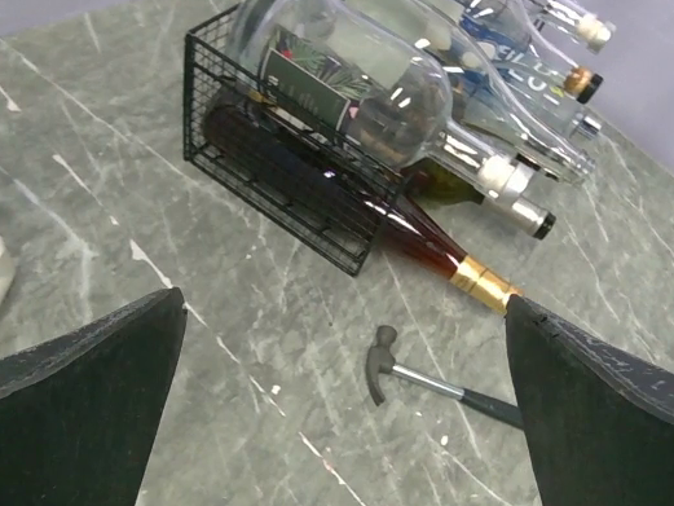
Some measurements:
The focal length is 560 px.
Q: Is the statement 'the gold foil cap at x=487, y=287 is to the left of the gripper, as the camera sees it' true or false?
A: false
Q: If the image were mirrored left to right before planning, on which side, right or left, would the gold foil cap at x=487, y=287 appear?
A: left
